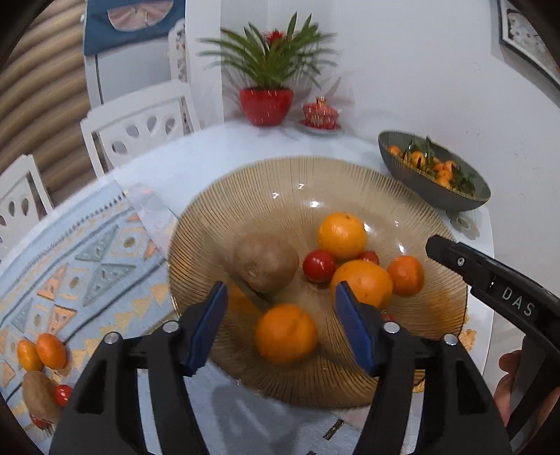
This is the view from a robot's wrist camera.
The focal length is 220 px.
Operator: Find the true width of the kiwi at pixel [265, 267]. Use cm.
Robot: 5.9 cm
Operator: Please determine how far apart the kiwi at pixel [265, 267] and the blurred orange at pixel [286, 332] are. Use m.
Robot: 0.063 m
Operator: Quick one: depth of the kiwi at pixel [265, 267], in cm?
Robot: 18.3 cm
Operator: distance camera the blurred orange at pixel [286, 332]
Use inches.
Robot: 5.3 in
